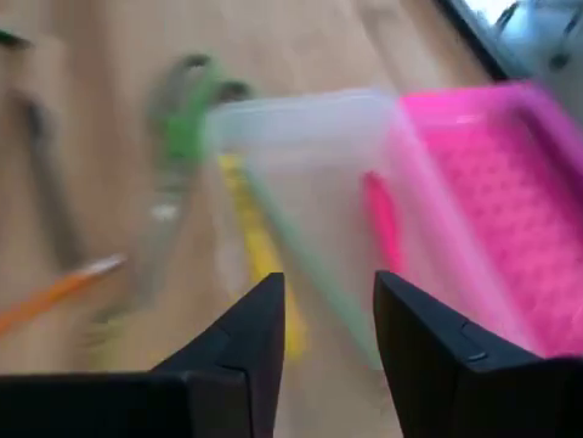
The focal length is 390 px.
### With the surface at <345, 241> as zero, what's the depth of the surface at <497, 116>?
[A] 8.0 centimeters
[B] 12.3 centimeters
[A] 8.0 centimeters

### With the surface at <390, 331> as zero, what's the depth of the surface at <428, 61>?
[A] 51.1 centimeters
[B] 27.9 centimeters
[B] 27.9 centimeters

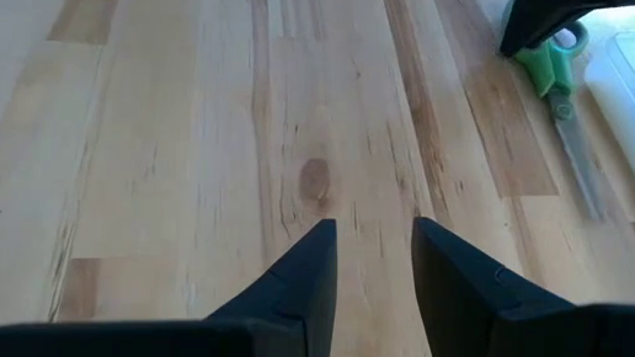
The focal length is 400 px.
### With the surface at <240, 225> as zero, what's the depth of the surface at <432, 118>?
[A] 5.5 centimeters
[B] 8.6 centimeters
[A] 5.5 centimeters

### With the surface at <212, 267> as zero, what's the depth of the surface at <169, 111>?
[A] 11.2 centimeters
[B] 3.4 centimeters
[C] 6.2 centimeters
[B] 3.4 centimeters

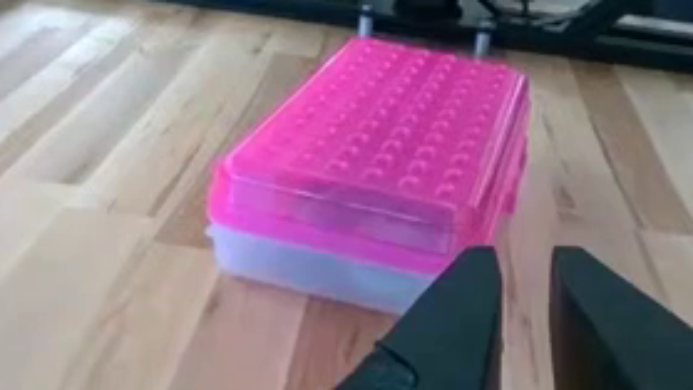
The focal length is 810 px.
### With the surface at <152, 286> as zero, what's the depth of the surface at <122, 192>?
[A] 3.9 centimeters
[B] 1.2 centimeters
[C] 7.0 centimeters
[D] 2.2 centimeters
[C] 7.0 centimeters

